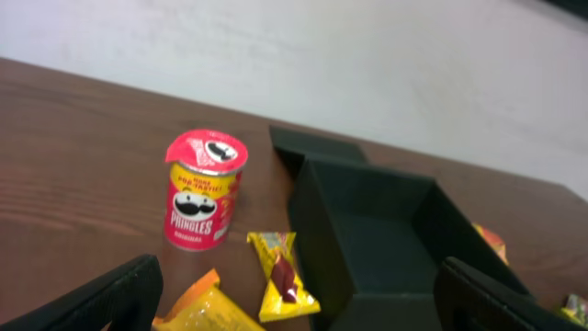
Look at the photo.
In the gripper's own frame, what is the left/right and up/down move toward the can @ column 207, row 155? The alignment correction needed for the can @ column 207, row 155 in the gripper's frame is 0.078 metres left and 0.036 metres down.
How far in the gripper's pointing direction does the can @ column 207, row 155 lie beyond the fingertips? The along-axis distance from the fingertips to the can @ column 207, row 155 works out to 0.170 metres.
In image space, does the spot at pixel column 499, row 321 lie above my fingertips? No.
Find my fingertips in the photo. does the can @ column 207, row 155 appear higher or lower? In the photo, the can @ column 207, row 155 appears higher than the fingertips.
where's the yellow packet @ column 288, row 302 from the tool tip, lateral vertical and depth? Seen from the gripper's frame, the fingertips reach the yellow packet @ column 288, row 302 by moving 0.006 metres left, 0.146 metres down and 0.107 metres forward.
